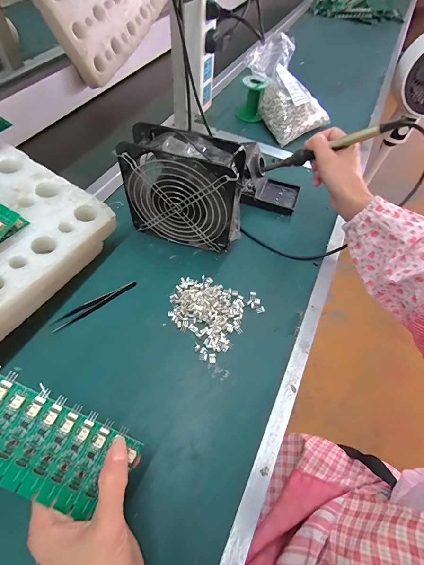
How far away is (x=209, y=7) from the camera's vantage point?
1.452 feet

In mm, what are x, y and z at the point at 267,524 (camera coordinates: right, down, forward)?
(69, 302, 361)

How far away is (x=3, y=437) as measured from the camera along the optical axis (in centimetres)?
21.6

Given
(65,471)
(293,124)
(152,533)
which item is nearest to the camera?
(65,471)

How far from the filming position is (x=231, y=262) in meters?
0.434

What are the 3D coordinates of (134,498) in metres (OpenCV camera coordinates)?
(-0.074, 0.207, 0.276)

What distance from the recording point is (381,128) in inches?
13.61

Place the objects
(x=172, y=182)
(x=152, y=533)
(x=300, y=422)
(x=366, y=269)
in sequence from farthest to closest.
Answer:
(x=300, y=422)
(x=366, y=269)
(x=172, y=182)
(x=152, y=533)

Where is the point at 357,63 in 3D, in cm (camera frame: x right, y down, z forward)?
(52.3, -78.4, 103.8)

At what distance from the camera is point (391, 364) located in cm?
111.7

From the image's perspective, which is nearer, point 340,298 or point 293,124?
point 293,124

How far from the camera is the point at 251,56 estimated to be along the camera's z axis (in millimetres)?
599

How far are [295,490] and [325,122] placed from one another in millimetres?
681

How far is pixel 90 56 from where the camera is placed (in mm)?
583

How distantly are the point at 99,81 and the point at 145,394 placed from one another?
0.636 metres

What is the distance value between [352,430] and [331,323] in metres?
0.399

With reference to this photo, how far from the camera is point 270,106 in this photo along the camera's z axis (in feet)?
1.942

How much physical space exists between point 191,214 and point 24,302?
22.1cm

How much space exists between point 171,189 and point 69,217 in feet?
0.439

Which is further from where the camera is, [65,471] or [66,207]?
[66,207]

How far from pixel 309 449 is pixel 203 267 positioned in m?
0.315

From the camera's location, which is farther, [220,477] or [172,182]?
[172,182]

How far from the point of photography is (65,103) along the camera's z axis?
2.022 feet
